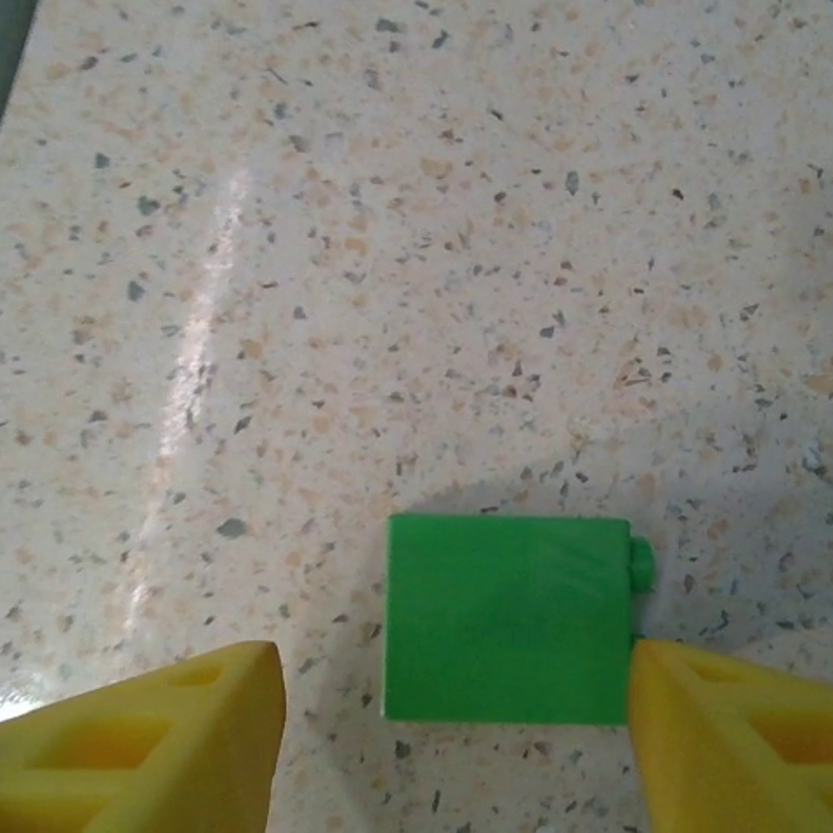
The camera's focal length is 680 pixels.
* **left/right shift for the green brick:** right 0.8 centimetres
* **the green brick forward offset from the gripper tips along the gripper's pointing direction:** 1.2 centimetres
